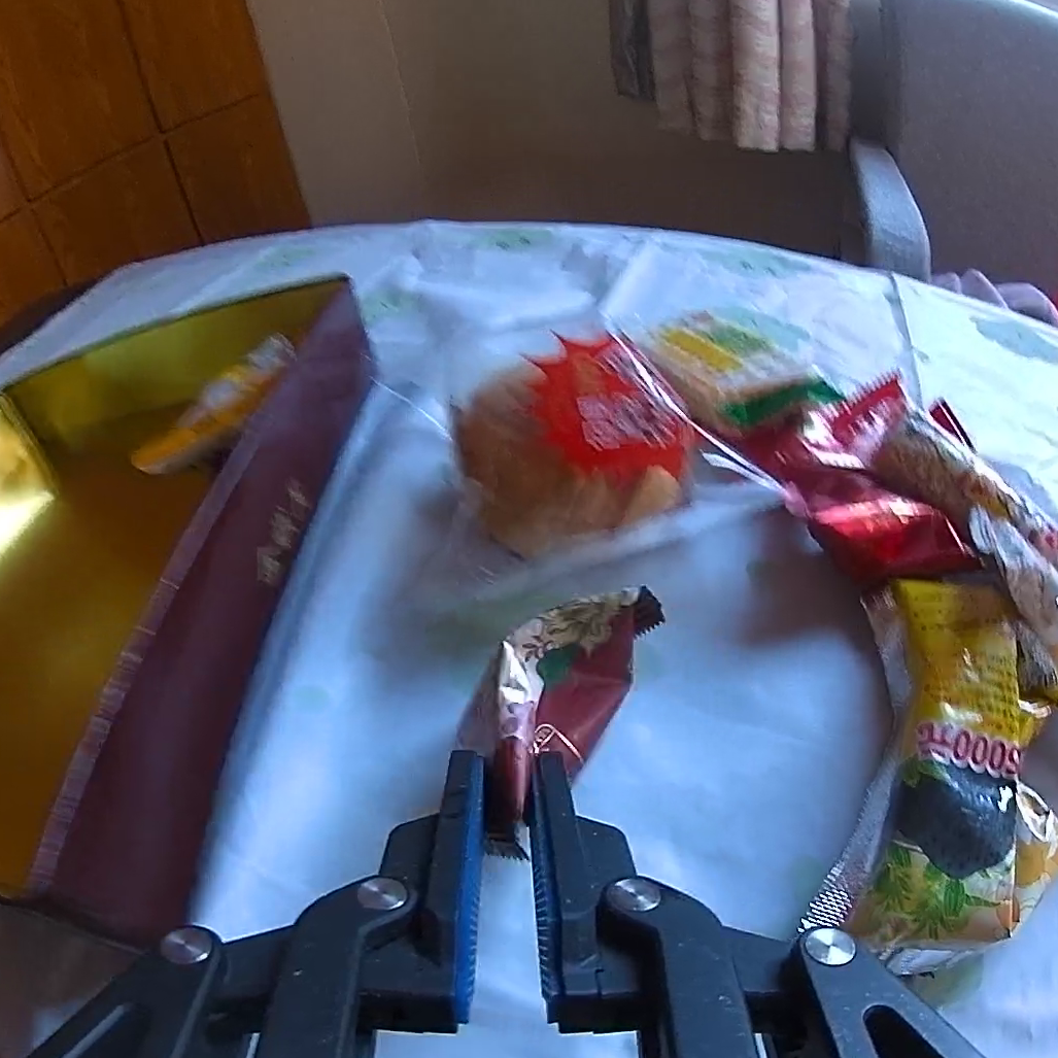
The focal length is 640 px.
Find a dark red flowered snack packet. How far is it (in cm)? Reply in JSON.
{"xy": [554, 685], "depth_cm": 13.5}
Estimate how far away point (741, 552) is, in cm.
19.9
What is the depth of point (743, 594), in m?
0.19
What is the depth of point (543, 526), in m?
0.18
